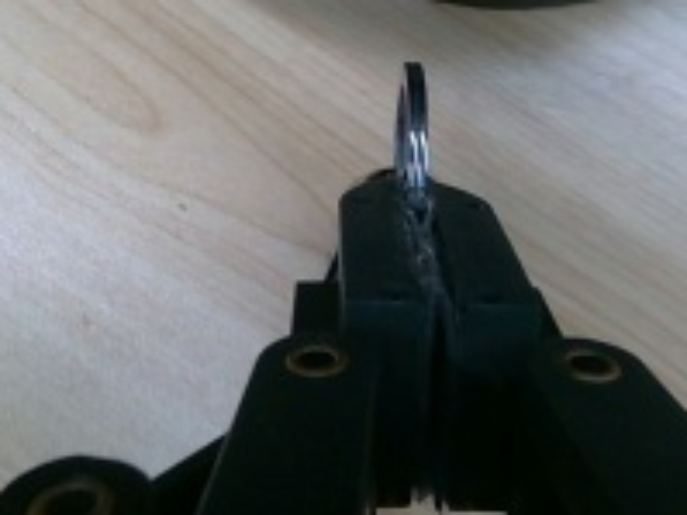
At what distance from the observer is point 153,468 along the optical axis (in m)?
0.149

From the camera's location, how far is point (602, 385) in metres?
0.072

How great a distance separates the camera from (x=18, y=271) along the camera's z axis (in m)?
0.147

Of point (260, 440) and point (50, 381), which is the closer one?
point (260, 440)

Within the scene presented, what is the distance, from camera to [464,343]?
0.263 ft

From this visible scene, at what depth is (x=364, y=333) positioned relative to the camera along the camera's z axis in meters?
0.083

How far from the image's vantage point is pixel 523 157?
14.4 centimetres

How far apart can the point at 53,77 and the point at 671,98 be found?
4.72 inches

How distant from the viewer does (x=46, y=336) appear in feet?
0.485

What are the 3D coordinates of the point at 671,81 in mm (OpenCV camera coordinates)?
(63, -34, 142)

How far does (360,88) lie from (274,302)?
0.146ft

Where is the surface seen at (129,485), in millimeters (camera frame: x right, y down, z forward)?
(-17, 18, 62)

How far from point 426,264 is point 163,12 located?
0.085m

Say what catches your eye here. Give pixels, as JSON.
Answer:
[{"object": "thin metal ring", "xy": [412, 129]}]

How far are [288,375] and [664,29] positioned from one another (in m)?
0.110

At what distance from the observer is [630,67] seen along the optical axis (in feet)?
0.466

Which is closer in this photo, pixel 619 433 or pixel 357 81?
pixel 619 433

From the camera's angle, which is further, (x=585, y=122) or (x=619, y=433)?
(x=585, y=122)
